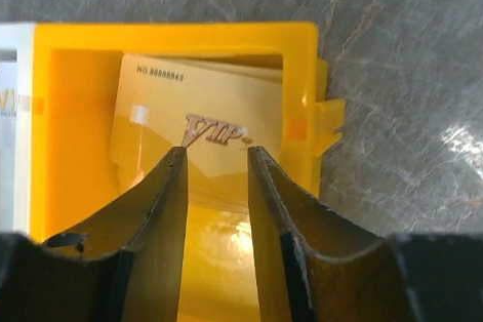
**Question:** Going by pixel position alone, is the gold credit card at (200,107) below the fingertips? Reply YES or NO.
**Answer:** NO

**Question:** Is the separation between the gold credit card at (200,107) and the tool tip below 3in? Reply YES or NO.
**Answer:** YES

